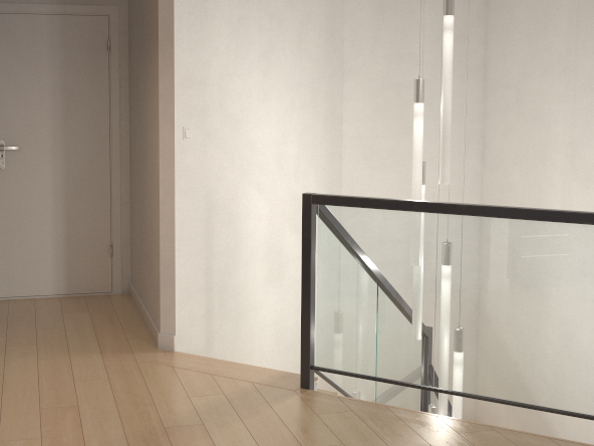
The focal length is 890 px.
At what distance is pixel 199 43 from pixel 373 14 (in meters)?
2.21

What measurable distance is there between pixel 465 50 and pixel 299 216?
2.04 meters

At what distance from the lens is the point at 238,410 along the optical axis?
4266 millimetres

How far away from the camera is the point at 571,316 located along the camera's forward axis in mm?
3947

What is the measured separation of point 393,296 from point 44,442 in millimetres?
1735

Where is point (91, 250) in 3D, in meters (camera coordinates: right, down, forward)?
(-1.53, 0.21, 6.56)

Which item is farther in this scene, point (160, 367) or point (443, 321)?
point (160, 367)

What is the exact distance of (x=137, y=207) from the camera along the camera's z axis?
20.1 feet

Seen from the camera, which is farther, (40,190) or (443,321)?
(40,190)

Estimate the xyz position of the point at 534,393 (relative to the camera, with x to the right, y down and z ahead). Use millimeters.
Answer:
(1054, 755, 4068)

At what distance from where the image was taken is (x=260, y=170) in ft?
19.4

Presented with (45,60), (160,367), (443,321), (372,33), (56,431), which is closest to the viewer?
(56,431)

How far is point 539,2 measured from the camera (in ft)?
21.4

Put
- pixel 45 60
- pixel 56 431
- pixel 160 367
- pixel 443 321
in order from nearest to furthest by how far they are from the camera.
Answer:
1. pixel 56 431
2. pixel 443 321
3. pixel 160 367
4. pixel 45 60

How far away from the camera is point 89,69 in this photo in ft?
20.9

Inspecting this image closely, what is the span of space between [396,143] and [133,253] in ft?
7.48

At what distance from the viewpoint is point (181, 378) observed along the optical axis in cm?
472

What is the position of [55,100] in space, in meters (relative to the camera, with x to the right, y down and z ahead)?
(-1.75, -0.88, 6.33)

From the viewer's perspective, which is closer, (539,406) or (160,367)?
(539,406)

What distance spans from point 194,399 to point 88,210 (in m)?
2.53

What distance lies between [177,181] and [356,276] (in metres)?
1.29

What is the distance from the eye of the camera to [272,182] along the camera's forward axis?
6.07 metres

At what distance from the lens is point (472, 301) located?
13.6 ft
